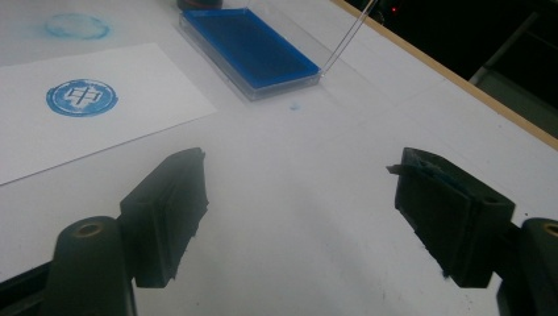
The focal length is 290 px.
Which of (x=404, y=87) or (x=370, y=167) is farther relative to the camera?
(x=404, y=87)

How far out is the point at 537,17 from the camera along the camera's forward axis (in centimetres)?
122.8

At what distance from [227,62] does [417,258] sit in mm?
218

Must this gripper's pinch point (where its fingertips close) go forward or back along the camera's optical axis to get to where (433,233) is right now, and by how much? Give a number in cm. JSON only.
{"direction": "back", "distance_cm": 3.3}

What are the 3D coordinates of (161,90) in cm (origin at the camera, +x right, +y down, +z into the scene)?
(-9.4, -5.4, 23.0)

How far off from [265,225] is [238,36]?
205mm

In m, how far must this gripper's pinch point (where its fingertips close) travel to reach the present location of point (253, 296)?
0.076

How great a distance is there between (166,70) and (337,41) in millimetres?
240

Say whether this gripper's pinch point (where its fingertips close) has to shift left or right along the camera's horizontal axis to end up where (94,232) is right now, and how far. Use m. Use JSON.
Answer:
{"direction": "left", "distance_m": 0.050}

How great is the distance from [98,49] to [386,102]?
0.284m

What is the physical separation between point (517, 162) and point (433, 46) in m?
1.524

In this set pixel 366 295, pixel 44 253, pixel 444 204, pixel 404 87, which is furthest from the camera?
pixel 404 87

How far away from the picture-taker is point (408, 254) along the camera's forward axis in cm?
18.9

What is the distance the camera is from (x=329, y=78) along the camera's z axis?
0.315 metres

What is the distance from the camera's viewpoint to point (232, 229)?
16.8cm

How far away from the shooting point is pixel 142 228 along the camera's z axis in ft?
0.216

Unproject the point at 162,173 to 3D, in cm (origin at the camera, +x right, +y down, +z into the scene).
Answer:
(-3.2, 0.4, 7.9)

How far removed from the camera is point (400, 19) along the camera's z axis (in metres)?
1.676

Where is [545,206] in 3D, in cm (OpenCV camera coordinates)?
(24.9, 4.5, 26.5)

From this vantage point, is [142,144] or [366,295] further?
[142,144]

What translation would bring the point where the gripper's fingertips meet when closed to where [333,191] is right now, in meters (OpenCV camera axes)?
(0.031, 0.018, 0.096)

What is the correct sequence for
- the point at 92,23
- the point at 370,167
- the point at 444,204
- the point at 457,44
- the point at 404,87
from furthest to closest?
the point at 457,44 > the point at 404,87 > the point at 92,23 > the point at 370,167 > the point at 444,204

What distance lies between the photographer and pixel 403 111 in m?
0.311

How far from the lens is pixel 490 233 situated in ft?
0.217

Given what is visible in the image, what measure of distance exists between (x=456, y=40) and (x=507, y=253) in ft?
5.837

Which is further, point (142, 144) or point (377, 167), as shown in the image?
point (377, 167)

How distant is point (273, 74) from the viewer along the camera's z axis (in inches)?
10.35
